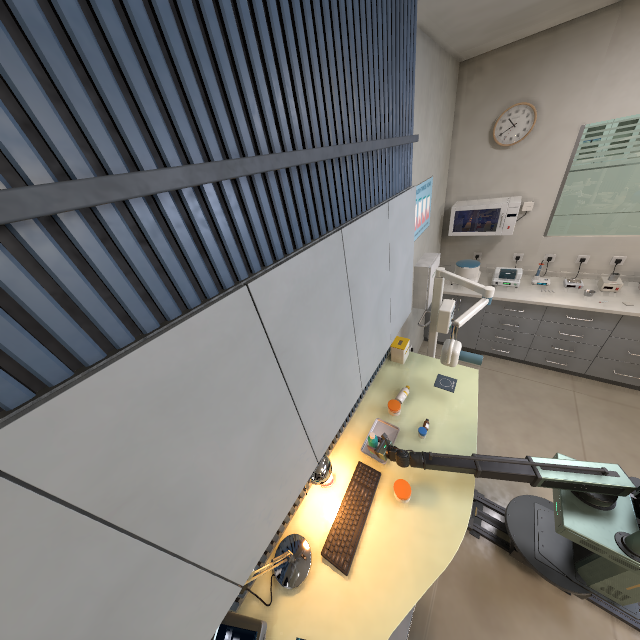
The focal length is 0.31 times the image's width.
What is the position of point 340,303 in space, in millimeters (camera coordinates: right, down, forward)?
(77, -62, 857)

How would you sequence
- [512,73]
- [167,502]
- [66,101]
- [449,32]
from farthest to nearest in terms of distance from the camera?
1. [512,73]
2. [449,32]
3. [167,502]
4. [66,101]

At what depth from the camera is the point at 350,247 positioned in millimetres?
836

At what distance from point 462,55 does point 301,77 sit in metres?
2.405

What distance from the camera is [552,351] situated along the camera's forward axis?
7.795 ft

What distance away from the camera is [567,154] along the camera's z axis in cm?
198.1

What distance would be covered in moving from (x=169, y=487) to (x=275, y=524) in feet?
1.733

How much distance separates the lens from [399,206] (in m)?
1.139

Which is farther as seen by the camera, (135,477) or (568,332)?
(568,332)

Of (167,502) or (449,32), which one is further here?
(449,32)

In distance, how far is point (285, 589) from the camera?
97.2cm

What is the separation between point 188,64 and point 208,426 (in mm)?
656

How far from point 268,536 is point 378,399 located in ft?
3.488

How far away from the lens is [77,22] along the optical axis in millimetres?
271

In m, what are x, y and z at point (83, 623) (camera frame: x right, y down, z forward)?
(-0.395, 0.506, 0.381)

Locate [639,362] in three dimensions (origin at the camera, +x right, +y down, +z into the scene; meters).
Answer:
(2.847, 0.379, 2.032)

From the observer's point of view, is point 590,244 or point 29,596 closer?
point 29,596

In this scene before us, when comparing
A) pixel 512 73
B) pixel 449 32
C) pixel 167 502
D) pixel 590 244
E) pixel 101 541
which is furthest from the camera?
pixel 590 244

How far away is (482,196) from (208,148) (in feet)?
9.826

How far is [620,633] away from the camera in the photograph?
1.211 metres

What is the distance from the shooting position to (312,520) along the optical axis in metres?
1.146

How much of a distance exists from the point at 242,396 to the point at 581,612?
2325mm

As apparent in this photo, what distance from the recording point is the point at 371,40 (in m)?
0.730
